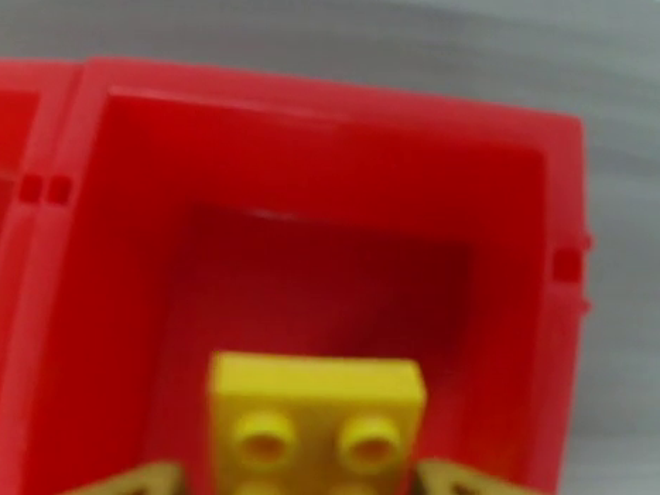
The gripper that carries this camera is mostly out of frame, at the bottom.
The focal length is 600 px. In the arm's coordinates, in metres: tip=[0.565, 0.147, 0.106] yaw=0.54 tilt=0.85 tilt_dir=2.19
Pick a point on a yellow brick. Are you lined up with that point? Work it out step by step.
Yellow brick: at (311, 436)
Going straight down, the gripper lands at: (317, 490)
Gap right in the image ≈ 0.000 m
Gap up in the image ≈ 0.009 m
Image right, in the arm's axes = (cos(yaw), sin(yaw)) = (cos(0.54), sin(0.54)) = (0.858, 0.514)
Image up, in the arm's axes = (-sin(yaw), cos(yaw)) = (-0.514, 0.858)
Move = gap right × image right + gap up × image up = 0.000 × (0.858, 0.514) + 0.009 × (-0.514, 0.858) = (-0.005, 0.008) m
New position = tip + move = (0.565, 0.147) + (-0.005, 0.008) = (0.560, 0.155) m
Length of the move = √((-0.005)² + 0.008²) = 0.009 m
Lined up (within 0.02 m)? 0.009 < 0.02, so yes
